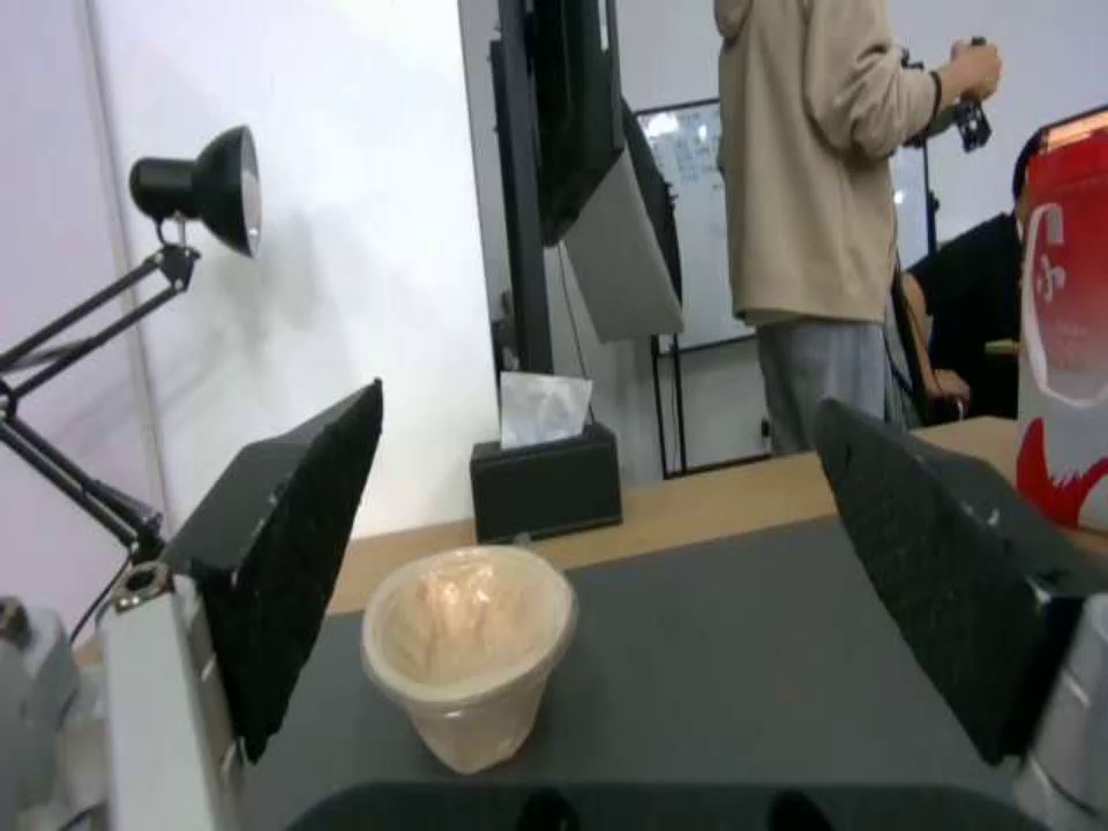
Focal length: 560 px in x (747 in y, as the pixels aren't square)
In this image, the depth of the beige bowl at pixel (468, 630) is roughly 48 cm.
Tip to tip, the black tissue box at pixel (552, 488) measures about 19 cm.
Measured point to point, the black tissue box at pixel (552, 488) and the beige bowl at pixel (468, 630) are 29 cm apart.
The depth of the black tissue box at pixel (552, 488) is 75 cm.
